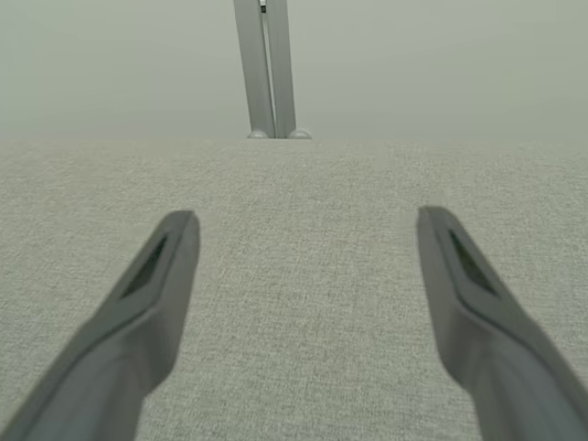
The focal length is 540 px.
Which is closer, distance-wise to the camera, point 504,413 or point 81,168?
point 504,413

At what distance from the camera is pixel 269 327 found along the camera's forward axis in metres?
0.288

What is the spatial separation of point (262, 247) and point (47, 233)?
6.20 inches

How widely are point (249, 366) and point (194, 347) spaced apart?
0.032 metres

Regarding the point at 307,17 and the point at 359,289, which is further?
the point at 307,17

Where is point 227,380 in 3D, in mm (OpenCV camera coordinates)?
(-31, 76, 263)

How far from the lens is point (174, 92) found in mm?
861

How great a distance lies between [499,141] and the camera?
1.542ft

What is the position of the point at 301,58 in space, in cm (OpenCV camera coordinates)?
(1.2, -23.9, 79.7)

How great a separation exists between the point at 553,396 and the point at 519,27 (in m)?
0.758

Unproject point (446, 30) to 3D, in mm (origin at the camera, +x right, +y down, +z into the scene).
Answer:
(210, -262, 738)

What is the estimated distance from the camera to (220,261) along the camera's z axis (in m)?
0.338

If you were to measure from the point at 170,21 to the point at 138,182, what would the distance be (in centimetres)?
45.1

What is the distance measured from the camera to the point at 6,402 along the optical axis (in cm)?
26.4

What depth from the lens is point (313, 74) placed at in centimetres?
80.8

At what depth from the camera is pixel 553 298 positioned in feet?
0.957

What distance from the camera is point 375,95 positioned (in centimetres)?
80.8

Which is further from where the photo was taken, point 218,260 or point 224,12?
point 224,12

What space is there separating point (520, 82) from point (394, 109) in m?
0.178

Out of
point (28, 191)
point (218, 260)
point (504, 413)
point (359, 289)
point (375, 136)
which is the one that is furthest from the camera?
point (375, 136)

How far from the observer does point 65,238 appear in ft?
1.232

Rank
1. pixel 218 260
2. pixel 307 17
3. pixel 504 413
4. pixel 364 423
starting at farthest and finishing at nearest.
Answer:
pixel 307 17 > pixel 218 260 > pixel 364 423 > pixel 504 413

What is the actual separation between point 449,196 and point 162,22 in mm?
589
